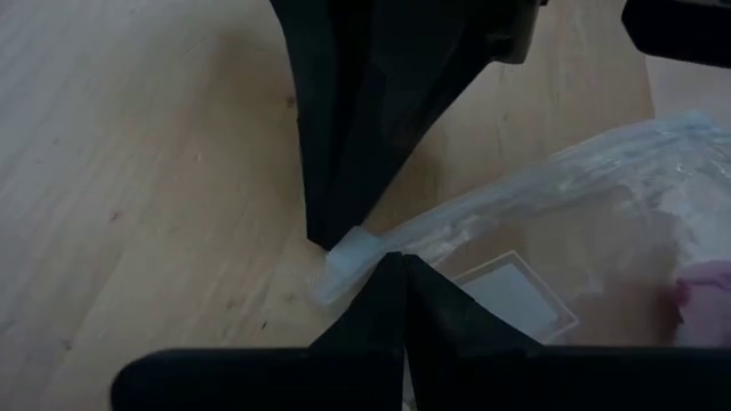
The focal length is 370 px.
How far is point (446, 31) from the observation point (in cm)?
7.8

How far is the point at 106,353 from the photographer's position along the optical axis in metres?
0.088

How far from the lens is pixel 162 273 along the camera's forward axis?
0.098 meters

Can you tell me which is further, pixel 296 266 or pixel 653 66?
pixel 653 66

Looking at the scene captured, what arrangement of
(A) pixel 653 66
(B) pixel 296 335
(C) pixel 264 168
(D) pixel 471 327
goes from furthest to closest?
(A) pixel 653 66 → (C) pixel 264 168 → (B) pixel 296 335 → (D) pixel 471 327

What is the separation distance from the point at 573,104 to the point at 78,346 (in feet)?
0.609

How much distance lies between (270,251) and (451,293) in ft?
0.176

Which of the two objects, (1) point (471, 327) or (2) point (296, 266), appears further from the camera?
(2) point (296, 266)

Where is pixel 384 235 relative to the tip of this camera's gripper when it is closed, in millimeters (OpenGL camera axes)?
(-5, 11, -7)

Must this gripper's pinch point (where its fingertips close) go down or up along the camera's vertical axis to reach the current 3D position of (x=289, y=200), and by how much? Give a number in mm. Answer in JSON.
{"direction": "up", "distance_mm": 22}

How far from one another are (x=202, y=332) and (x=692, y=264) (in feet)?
0.543

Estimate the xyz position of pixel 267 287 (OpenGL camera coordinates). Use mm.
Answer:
(-26, -20, -96)

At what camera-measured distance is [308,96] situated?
0.099 m

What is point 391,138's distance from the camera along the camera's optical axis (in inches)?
3.65

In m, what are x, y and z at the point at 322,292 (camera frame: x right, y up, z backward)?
(-0.012, -0.023, -0.100)

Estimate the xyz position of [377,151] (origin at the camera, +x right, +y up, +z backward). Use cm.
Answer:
(0.2, 1.5, -9.5)

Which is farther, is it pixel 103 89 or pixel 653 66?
pixel 653 66

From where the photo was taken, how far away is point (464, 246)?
0.125 m

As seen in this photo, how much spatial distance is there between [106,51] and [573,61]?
0.611 ft

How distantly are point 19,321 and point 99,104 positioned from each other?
0.219ft

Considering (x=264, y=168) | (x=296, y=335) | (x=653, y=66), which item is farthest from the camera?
(x=653, y=66)

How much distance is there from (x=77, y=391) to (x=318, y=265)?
6.3 cm

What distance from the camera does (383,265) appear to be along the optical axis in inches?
3.80

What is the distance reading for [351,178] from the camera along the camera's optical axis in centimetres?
10.2

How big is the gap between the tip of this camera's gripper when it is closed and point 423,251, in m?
0.014

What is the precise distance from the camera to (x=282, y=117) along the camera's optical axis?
0.124m

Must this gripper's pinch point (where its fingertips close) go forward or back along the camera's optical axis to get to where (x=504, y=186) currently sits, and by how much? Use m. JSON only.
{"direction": "forward", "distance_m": 0.022}
